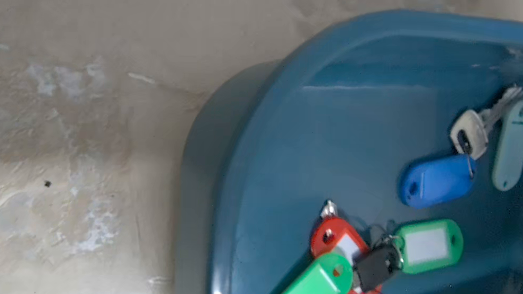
Query: In a photo editor, should I drag the blue tag seen at (437, 180) left or right to bring it horizontally closer to the green tag seen at (321, 288)?
Result: left
Query: Measured horizontally, which side edge of the photo is a longer distance from the blue tag seen at (437, 180): right or left?
Result: left
Query: In a top-to-bottom list of what's in the photo, would the blue tag seen at (437, 180) be placed after the green tag seen at (321, 288)?
Result: no
